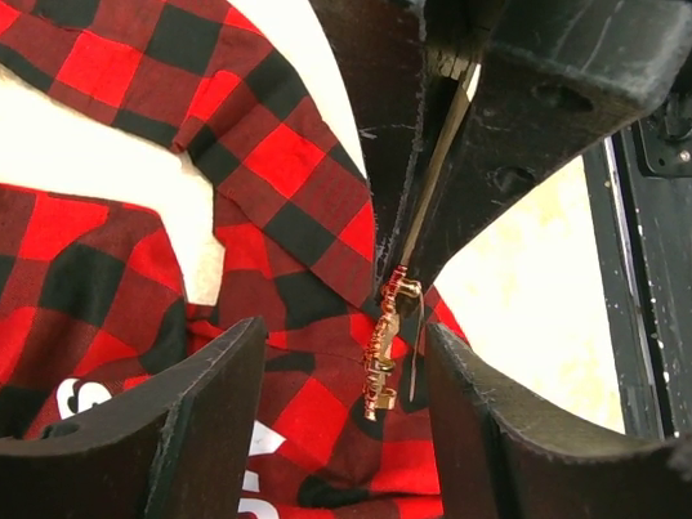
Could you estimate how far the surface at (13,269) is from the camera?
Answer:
The depth is 28.1 cm.
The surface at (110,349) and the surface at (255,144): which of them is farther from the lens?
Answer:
The surface at (255,144) is further away.
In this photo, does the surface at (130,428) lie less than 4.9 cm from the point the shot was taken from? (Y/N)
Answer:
N
